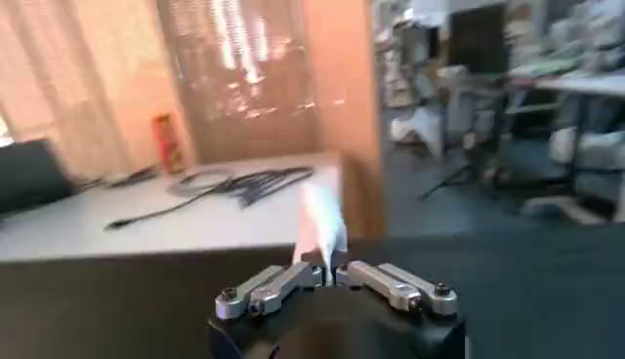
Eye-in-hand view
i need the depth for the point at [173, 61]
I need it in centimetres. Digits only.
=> 115.1
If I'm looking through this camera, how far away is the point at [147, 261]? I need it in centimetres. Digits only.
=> 60.6
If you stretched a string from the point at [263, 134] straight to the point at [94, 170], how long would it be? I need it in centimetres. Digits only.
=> 79.5
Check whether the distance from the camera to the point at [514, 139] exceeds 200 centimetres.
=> Yes.
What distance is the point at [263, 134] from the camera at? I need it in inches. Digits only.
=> 49.8
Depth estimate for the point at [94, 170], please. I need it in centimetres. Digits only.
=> 141.1
